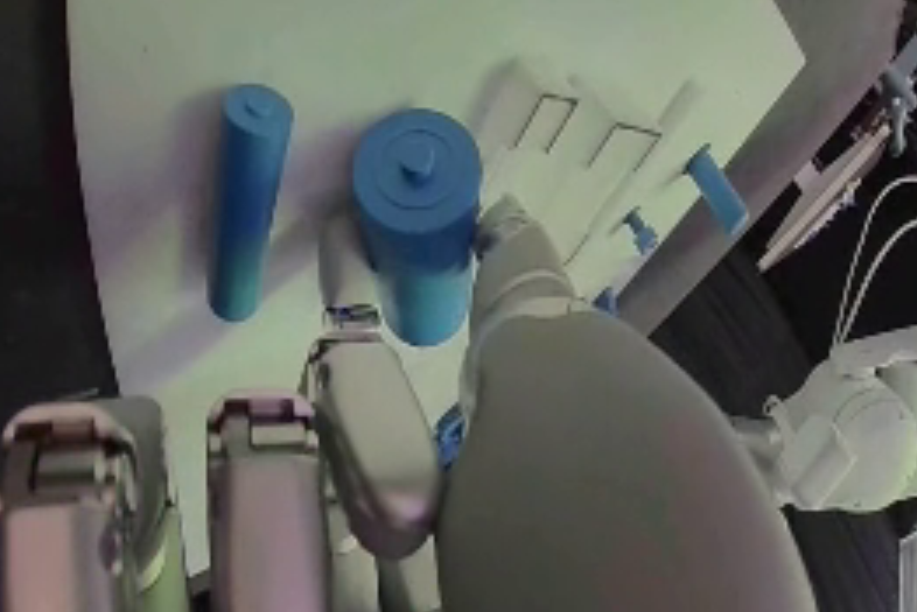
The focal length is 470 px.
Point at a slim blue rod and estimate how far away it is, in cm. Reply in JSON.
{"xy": [246, 197], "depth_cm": 8.6}
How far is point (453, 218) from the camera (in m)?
0.10
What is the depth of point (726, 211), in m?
0.23
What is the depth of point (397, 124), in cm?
10.8
